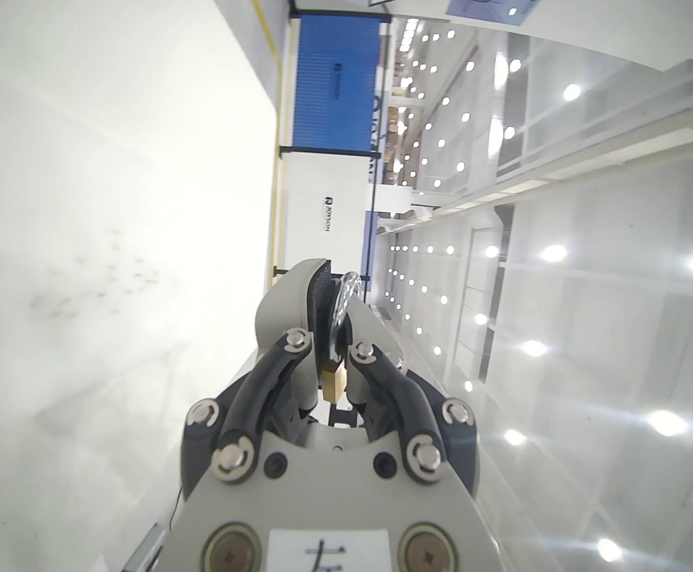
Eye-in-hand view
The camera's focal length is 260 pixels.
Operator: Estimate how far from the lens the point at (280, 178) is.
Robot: ~8.9 feet
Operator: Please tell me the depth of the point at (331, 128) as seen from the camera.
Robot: ~8.4 feet
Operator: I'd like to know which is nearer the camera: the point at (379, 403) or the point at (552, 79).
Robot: the point at (379, 403)
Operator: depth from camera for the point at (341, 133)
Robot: ~8.4 feet
